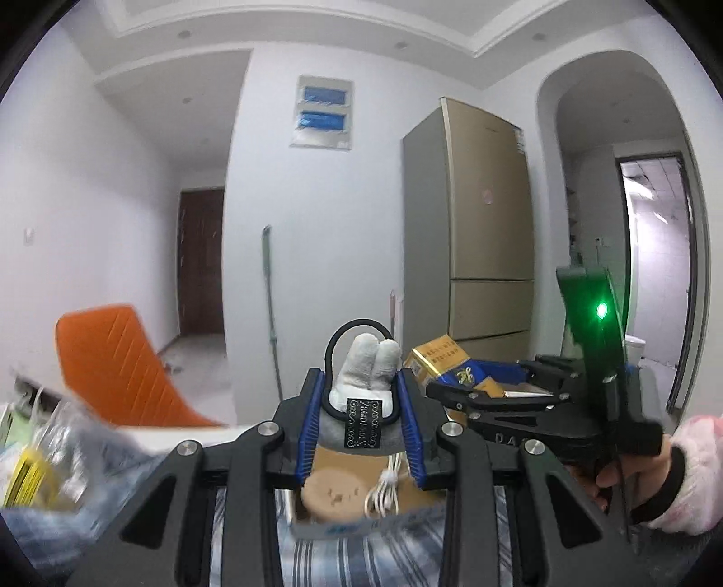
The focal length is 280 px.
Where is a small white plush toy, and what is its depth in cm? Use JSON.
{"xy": [367, 371], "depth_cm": 11.0}
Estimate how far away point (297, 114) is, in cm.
121.9
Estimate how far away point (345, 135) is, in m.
1.32
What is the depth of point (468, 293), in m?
1.07
